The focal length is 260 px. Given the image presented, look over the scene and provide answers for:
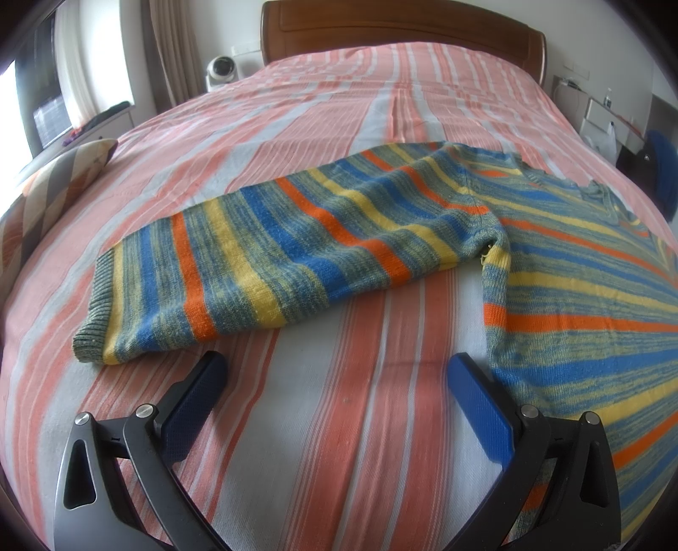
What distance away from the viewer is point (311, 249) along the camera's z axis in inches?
5.17

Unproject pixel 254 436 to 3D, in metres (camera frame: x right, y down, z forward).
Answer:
(-0.029, 0.055, 0.077)

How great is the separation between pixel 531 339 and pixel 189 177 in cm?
27.1

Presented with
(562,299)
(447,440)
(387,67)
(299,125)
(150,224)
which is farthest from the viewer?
(387,67)

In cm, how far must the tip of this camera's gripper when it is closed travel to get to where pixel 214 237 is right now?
9.4

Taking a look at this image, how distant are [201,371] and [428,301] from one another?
0.097 m

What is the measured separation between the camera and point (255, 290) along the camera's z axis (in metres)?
0.106

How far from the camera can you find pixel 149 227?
0.495ft

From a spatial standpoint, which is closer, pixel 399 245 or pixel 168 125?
pixel 399 245

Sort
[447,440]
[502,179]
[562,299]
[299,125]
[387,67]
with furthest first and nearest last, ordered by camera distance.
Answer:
[387,67] > [299,125] > [502,179] > [562,299] > [447,440]

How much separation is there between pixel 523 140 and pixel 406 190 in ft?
1.118

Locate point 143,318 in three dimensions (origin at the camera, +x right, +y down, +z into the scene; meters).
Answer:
(-0.096, 0.019, 0.104)

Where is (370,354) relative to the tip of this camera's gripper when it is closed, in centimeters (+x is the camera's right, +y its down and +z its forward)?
(1.3, -0.6, -3.3)

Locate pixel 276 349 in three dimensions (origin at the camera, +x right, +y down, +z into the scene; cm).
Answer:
(-2.3, 2.7, 9.9)

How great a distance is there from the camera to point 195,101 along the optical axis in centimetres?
55.7

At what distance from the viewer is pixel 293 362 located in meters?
0.096

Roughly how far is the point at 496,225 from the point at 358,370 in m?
0.110

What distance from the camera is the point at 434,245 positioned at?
0.409ft

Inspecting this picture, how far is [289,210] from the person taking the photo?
15.6cm

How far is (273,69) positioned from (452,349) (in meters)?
1.449

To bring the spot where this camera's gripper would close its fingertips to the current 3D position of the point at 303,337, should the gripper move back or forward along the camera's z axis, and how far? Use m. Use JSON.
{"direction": "back", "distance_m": 0.028}

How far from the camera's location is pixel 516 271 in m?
0.118

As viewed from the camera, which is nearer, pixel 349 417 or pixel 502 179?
pixel 349 417

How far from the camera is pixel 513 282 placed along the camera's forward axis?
113 mm

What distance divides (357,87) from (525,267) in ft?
1.853

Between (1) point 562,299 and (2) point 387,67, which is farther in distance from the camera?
(2) point 387,67

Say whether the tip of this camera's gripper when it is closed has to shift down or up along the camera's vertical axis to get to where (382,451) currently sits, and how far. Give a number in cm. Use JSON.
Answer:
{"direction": "down", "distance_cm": 2.3}
